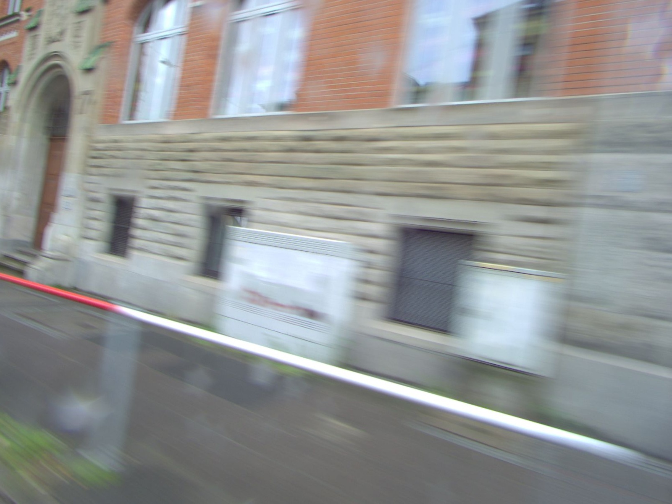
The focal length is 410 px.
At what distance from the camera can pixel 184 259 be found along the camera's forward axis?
23.8 ft

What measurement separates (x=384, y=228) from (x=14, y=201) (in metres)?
11.0

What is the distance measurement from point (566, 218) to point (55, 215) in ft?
33.9

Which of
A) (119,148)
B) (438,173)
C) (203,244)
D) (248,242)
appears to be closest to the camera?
(438,173)

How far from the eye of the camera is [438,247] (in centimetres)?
528

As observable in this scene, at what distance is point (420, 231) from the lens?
17.3 feet

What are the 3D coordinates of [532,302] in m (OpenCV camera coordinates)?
(1.92, 0.48, 4.07)

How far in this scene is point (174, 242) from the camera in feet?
24.5

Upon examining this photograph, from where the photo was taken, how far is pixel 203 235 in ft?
24.5

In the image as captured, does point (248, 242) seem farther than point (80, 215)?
No

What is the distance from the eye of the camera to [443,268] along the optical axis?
208 inches

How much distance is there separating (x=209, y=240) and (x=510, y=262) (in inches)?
200

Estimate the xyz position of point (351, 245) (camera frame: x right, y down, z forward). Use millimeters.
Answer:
(207, -80, 5619)

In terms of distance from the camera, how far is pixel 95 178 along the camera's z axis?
9062mm

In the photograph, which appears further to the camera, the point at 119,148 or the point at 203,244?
the point at 119,148

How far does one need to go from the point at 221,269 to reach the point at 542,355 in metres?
5.05

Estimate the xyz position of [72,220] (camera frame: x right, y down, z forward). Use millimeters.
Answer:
(-5830, -666, 9103)

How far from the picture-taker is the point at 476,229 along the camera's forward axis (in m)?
4.85

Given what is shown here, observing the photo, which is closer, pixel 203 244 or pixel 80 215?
pixel 203 244

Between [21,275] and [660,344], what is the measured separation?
11.8m

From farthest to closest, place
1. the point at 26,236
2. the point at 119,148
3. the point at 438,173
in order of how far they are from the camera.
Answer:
1. the point at 26,236
2. the point at 119,148
3. the point at 438,173

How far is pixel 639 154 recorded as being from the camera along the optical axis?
1.25 metres

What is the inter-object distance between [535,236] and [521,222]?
0.21 meters
